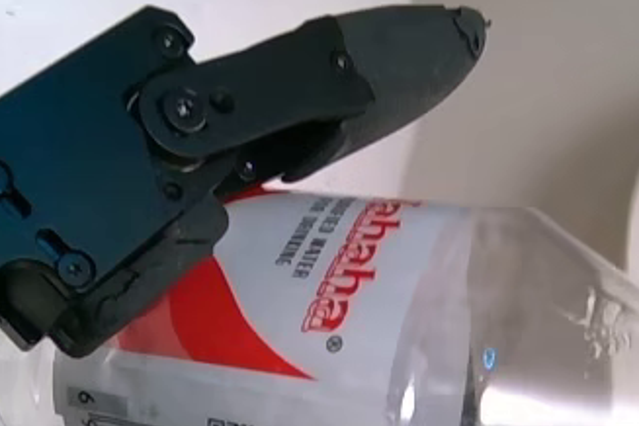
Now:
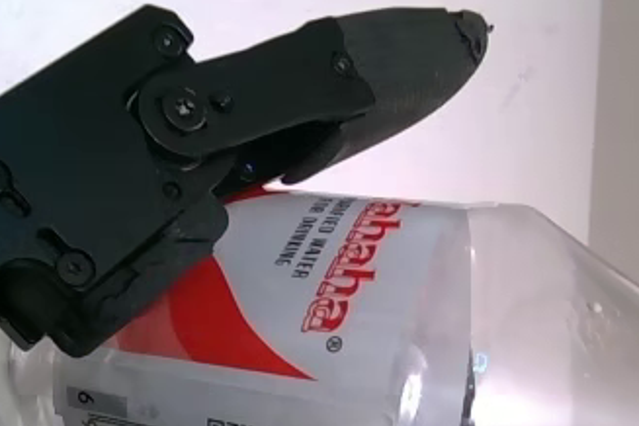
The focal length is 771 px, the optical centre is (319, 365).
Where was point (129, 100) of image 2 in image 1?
on the gripper
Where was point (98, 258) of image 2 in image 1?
on the gripper
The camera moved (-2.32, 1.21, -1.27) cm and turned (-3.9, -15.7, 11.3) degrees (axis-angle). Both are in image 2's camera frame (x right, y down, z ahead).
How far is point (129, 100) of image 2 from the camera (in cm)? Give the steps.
In image 1: it moves with the camera, so can't triangulate
Estimated depth ≈ 8.3 cm
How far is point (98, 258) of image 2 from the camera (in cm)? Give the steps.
In image 1: it moves with the camera, so can't triangulate
Estimated depth ≈ 7.9 cm
